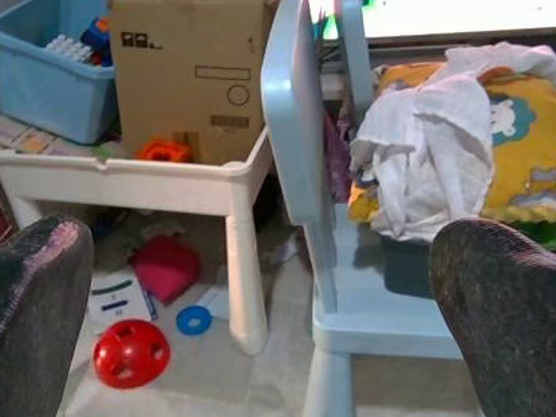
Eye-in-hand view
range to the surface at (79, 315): 9.5 centimetres.
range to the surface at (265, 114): 51.7 centimetres.
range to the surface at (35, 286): 6.9 centimetres.
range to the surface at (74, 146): 100.0 centimetres.
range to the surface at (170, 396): 98.1 centimetres.
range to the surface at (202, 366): 103.3 centimetres.
